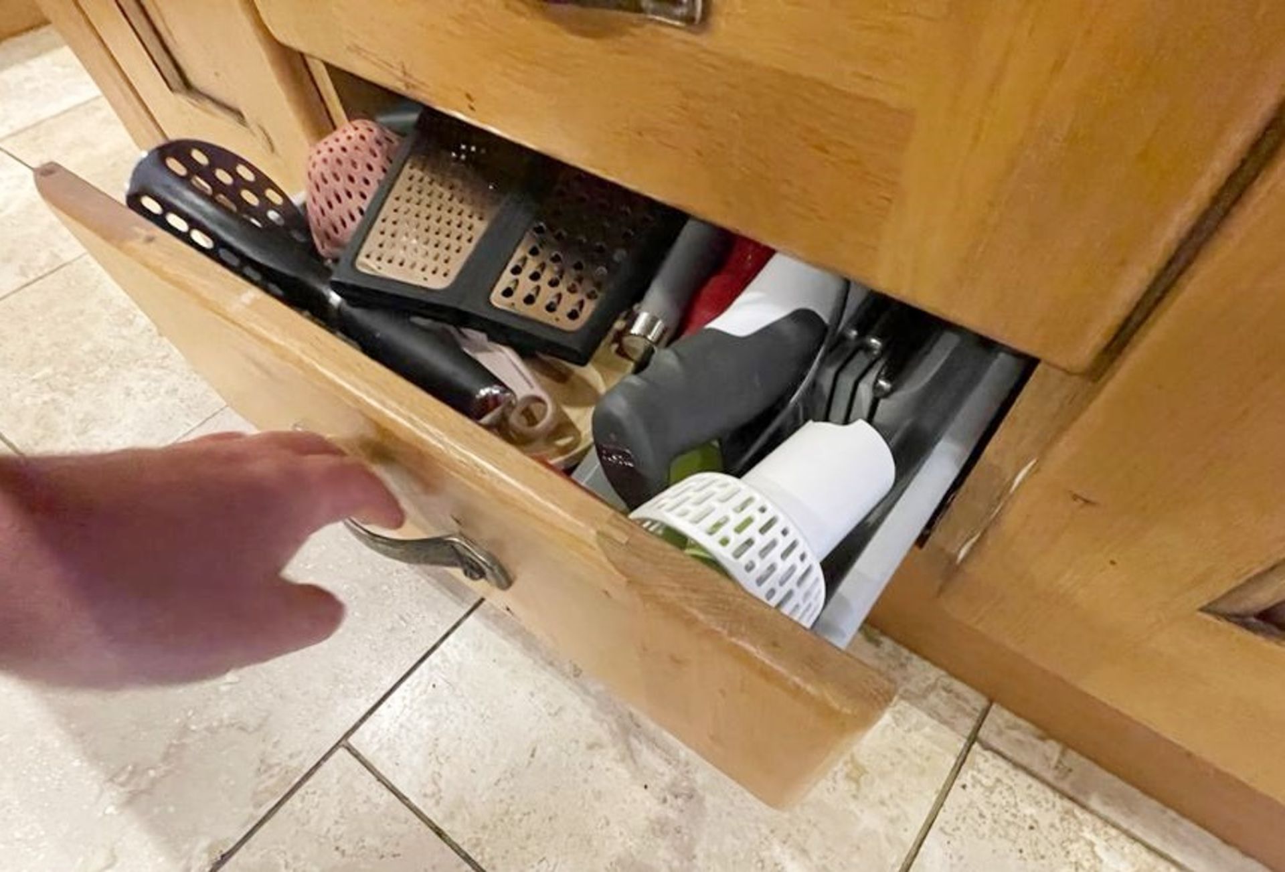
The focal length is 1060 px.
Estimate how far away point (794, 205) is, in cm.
44.5
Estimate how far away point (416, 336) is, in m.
0.590
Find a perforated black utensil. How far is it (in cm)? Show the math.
Pixel: (292, 264)
Endpoints: (145, 156), (492, 410)
Size in pixels = sqrt((492 - 145)^2 + (410 - 156)^2) = 430 px
True size: about 24.7 cm
Distance = focal length * true size / size in pixels = 1060 * 24.7 / 430 = 60.9 cm
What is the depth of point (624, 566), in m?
0.416
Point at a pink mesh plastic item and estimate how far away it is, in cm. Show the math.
Pixel: (346, 180)
Endpoints: (319, 251), (370, 121)
Size in pixels = sqrt((370 - 319)^2 + (251 - 121)^2) = 140 px
True size: about 8.5 cm
Distance = focal length * true size / size in pixels = 1060 * 8.5 / 140 = 64.4 cm
